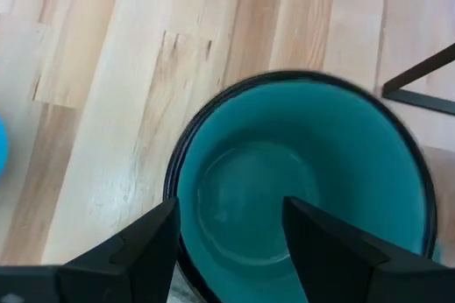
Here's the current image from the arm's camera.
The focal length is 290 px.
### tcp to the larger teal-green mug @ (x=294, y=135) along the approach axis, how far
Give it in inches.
2.1 in.

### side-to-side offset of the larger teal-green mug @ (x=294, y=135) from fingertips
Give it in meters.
0.039 m right.

